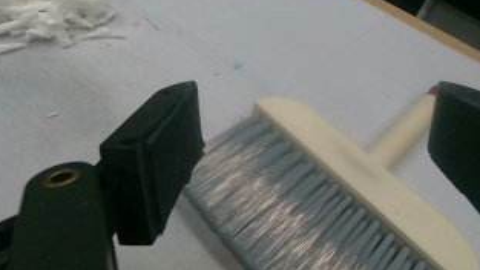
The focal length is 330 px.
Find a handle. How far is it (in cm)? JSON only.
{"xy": [388, 149], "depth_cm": 24.9}
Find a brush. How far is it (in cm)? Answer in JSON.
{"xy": [307, 207], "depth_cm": 19.0}
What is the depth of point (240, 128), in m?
0.223
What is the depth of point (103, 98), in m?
0.212
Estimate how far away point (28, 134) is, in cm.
18.0
